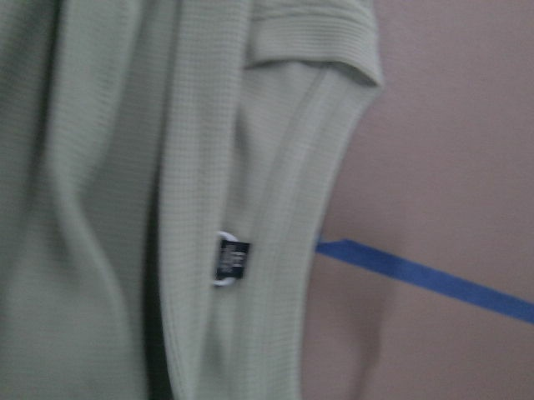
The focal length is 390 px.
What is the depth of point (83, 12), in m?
0.143
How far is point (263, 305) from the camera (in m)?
0.153
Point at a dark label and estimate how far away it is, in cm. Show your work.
Pixel: (232, 258)
Opposite edges: (229, 277), (235, 242)
Span in the image = √((235 − 229)² + (277 − 242)²) = 36 px
Physical span ≈ 1.4 cm
Distance = focal length × physical span / span in the image = 390 × 1.4 / 36 = 15.2 cm
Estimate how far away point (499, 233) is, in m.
0.184
